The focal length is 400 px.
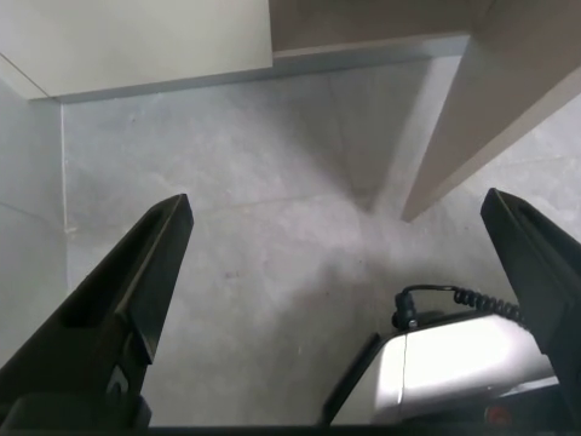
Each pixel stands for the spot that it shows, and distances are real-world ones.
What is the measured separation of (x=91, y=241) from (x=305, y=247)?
404mm

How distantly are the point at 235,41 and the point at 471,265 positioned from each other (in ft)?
1.93

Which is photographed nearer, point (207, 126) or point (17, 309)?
point (17, 309)

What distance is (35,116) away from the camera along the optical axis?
27.70 inches

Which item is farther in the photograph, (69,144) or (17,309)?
(69,144)

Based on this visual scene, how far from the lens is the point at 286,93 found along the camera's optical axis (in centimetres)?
82.5

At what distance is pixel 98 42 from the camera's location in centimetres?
58.5

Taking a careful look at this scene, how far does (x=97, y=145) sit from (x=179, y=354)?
0.44 metres

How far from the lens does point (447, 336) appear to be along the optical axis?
474 millimetres

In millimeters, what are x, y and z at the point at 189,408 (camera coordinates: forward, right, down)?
(681, -174, 330)

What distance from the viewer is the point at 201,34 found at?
23.78 inches

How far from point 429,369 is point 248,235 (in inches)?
16.17

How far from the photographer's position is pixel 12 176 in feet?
2.07

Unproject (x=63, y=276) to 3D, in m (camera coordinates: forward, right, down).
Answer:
(0.726, -0.409, 0.106)

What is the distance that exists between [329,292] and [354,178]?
0.23 m

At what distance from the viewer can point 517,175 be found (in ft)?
2.58

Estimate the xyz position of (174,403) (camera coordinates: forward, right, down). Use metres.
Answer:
(0.683, -0.199, 0.322)

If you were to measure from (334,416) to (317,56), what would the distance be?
0.60 m

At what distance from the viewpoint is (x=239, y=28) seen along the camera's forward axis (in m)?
0.60

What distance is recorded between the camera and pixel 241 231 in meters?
0.76

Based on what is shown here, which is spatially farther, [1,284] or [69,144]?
[69,144]
